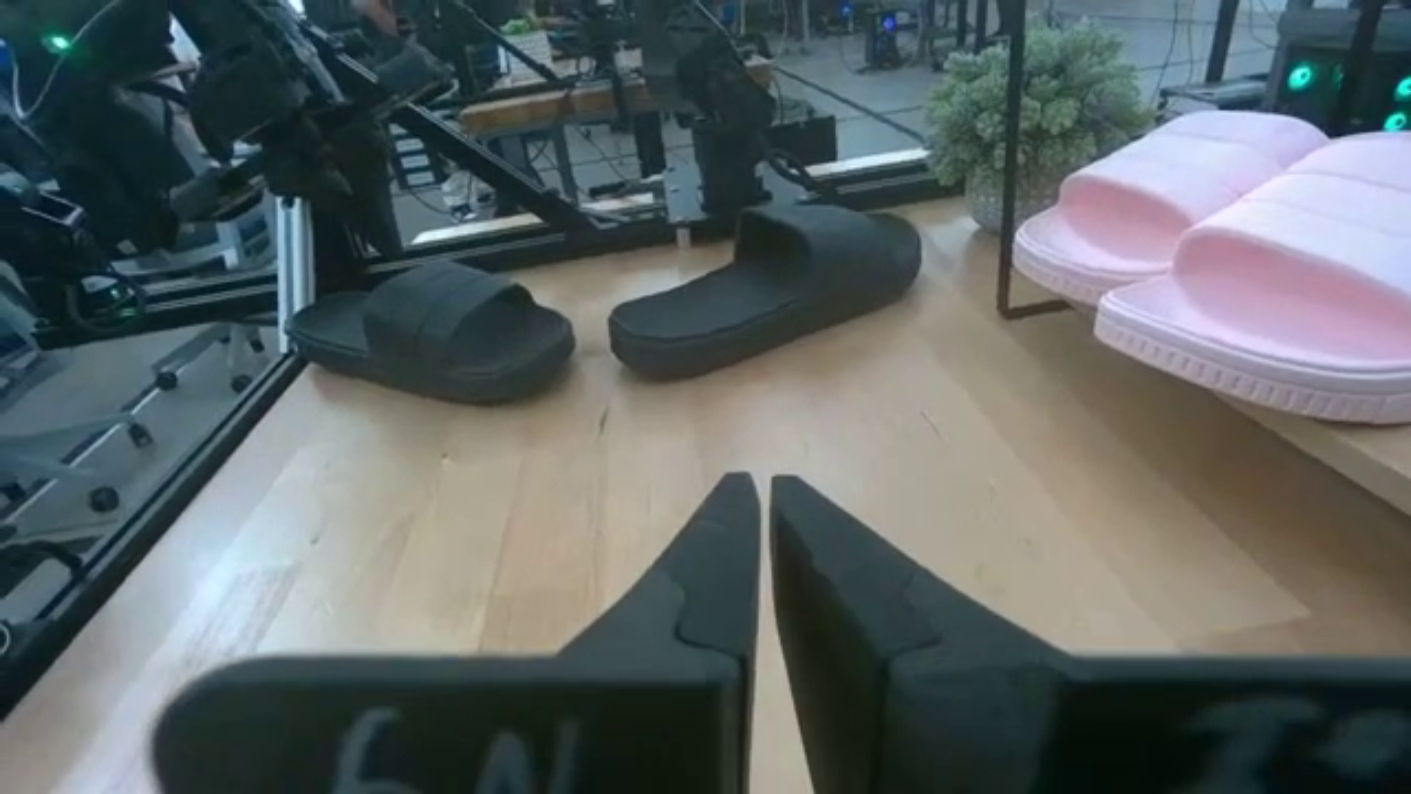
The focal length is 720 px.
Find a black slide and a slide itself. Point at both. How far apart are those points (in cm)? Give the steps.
Black slide: at (825, 265), depth ≈ 44.5 cm
Slide itself: at (1094, 243), depth ≈ 34.8 cm
Offset in the image plane ≈ 11.5 cm
Depth offset = 44.5 − 34.8 = 9.7 cm
Distance = √(offset in the image plane² + depth offset²) = √(11.5² + 9.7²) = 15.0 cm
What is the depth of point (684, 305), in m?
0.45
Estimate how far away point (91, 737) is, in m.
0.27
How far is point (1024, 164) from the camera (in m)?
0.48
